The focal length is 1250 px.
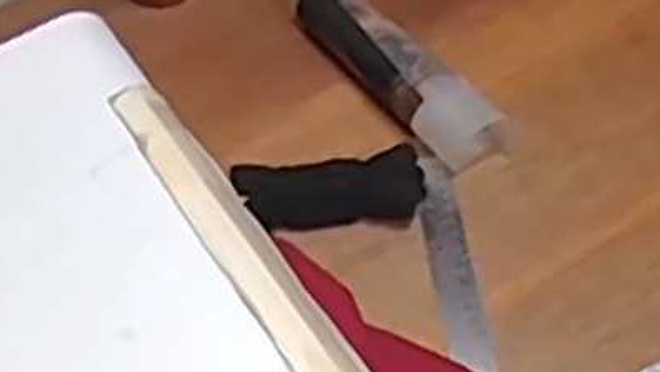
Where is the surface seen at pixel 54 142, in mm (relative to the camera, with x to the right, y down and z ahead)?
(-146, -23, 673)

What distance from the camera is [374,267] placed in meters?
0.814

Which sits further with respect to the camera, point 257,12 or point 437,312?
point 257,12

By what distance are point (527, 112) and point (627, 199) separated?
0.094 metres

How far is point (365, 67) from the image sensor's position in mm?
875

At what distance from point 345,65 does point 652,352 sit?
0.296m

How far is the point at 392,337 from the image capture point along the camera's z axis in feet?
2.535

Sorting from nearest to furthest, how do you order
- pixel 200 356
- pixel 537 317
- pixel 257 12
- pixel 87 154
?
pixel 200 356
pixel 87 154
pixel 537 317
pixel 257 12

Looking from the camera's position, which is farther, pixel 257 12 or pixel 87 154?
pixel 257 12

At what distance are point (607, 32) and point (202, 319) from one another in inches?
17.55

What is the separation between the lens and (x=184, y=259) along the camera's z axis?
0.631 metres

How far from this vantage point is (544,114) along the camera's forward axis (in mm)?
867

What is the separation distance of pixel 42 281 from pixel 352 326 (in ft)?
0.699

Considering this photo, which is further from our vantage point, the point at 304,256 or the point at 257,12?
the point at 257,12

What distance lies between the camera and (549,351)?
0.772 m

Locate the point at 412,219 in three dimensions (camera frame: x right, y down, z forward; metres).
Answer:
(0.055, 0.022, 0.835)

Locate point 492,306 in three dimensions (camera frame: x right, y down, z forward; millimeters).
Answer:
(104, 77, 796)

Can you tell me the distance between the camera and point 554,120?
0.865 meters

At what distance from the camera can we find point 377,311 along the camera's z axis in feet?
2.616

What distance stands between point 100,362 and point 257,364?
0.247 ft

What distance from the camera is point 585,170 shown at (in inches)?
33.30

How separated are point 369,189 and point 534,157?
4.62 inches

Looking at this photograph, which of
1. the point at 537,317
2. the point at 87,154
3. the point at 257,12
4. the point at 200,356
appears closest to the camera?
the point at 200,356
